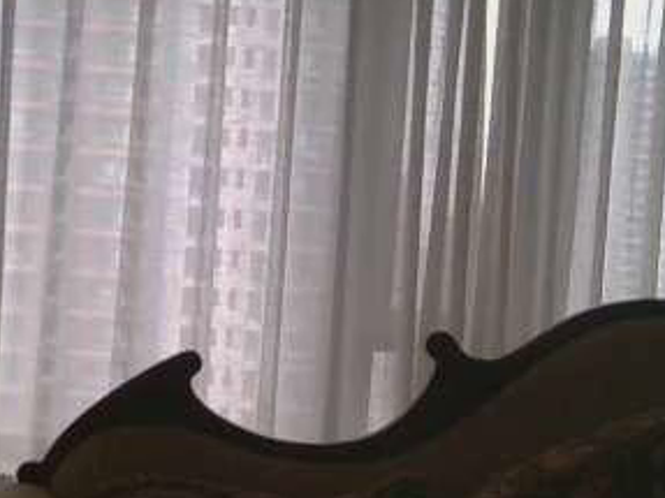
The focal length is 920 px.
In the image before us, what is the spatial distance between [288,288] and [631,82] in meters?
1.159

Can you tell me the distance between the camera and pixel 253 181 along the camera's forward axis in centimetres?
254.8

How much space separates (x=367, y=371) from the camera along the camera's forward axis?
257.5 centimetres

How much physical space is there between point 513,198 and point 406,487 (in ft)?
3.759

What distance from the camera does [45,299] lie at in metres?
2.428

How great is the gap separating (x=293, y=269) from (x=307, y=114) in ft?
1.408

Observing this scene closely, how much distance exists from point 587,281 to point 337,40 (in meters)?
0.991

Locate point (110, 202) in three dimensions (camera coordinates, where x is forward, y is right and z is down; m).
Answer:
(2.474, -0.609, -0.125)

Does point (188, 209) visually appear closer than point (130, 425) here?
No

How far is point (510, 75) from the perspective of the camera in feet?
8.913

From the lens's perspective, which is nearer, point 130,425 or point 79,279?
point 130,425

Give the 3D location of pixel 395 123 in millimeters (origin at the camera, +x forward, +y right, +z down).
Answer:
(2630, 167, -342)

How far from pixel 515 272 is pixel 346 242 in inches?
19.69

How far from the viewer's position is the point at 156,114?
2.510m

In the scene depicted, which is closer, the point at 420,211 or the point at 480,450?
the point at 480,450

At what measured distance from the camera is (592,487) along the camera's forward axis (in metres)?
1.766

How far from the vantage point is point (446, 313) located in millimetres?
2641

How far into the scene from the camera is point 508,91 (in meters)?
2.713

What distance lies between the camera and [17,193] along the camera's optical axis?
2.434 meters

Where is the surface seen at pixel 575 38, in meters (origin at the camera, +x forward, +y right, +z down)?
(2.761, 0.683, -0.592)

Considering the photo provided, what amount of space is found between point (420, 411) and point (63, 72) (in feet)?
4.350
